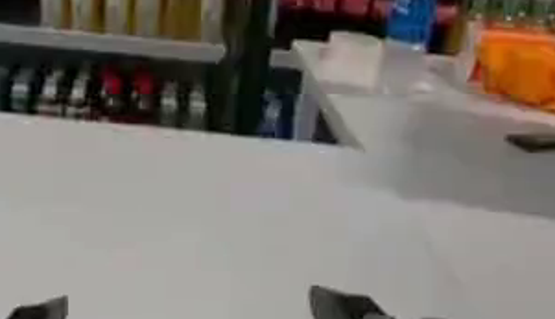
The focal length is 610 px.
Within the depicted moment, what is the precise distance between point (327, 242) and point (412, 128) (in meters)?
0.381

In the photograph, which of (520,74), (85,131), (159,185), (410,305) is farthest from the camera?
(520,74)

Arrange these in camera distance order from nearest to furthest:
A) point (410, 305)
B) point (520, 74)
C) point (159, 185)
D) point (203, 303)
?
point (203, 303), point (410, 305), point (159, 185), point (520, 74)

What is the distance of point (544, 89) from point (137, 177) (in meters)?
0.746

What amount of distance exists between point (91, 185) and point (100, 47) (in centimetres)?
87.6

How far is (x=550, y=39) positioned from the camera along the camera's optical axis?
47.04 inches

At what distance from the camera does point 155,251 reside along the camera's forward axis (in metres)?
0.481

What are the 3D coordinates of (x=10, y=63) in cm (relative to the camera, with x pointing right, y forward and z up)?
(-70.8, 153.9, 25.5)

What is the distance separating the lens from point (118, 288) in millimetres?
428

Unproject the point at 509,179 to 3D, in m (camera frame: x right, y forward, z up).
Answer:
(0.265, 0.759, -0.025)

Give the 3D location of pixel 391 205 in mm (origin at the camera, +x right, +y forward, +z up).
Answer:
(111, 637, -47)

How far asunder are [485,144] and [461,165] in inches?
4.30

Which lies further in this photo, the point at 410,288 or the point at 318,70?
the point at 318,70

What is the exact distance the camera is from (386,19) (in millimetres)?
1481

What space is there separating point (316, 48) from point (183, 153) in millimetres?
652

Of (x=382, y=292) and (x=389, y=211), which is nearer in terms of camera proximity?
(x=382, y=292)

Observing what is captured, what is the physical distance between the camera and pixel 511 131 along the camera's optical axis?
94.2 centimetres

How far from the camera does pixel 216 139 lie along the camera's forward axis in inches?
28.29

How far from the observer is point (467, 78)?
3.899ft

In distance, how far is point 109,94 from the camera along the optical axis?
1.418 metres

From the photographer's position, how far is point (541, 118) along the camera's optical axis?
3.363ft

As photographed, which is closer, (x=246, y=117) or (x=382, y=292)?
(x=382, y=292)

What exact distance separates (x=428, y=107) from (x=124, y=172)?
553 millimetres
